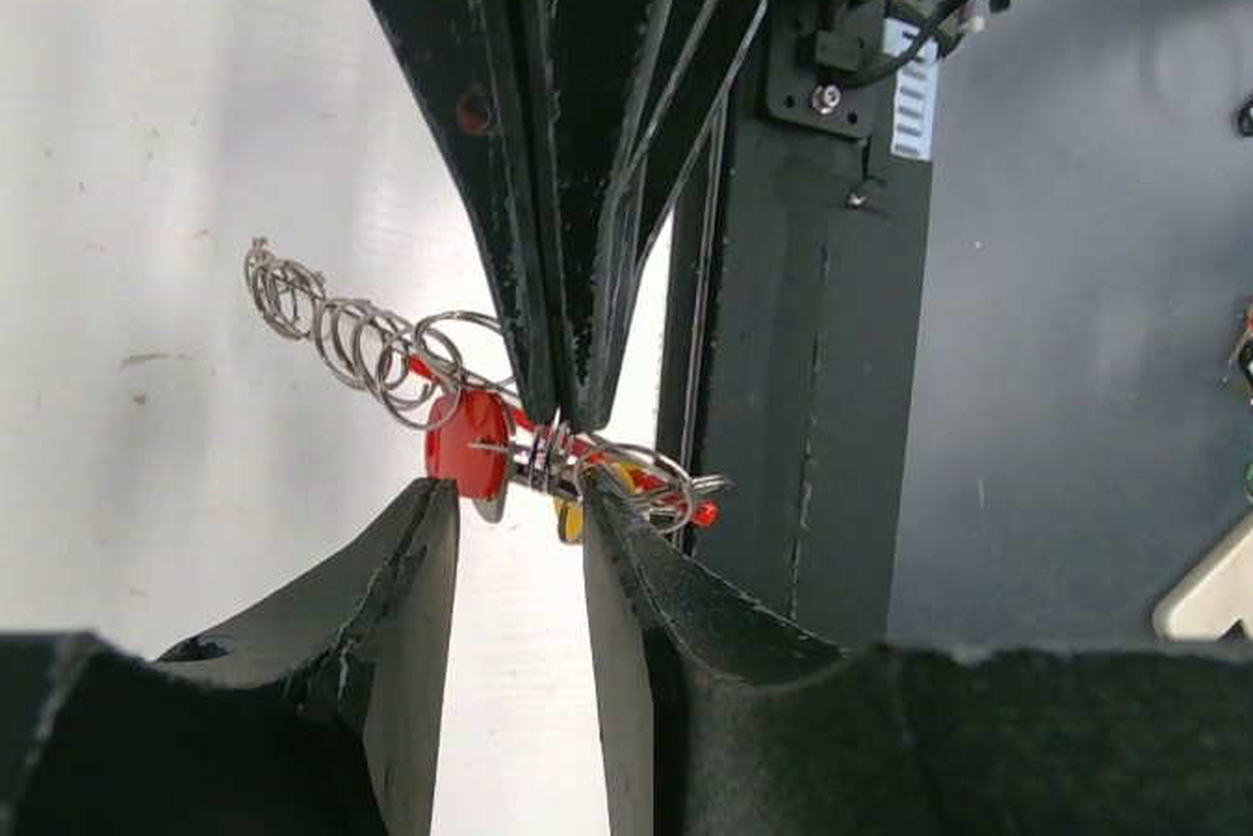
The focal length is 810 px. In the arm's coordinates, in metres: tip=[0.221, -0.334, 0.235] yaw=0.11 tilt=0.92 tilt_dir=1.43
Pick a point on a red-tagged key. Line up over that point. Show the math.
Red-tagged key: pixel (479, 482)
Going straight down, the gripper lands at: (504, 492)
Gap right in the picture ~ -0.005 m
Gap up in the picture ~ 0.002 m
Picture right, in the arm's axes = (cos(yaw), sin(yaw)) = (cos(0.11), sin(0.11)) = (0.994, 0.110)
Picture up, in the arm's axes = (-sin(yaw), cos(yaw)) = (-0.110, 0.994)
Move = gap right * picture right + gap up * picture up = -0.005 * (0.994, 0.110) + 0.002 * (-0.110, 0.994) = (-0.005, 0.001) m
New position = tip + move = (0.221, -0.334) + (-0.005, 0.001) = (0.216, -0.333) m
Length of the move = sqrt((-0.005)**2 + 0.001**2) = 0.005 m
Already lined up (within 0.02 m)? 0.005 < 0.02, so yes
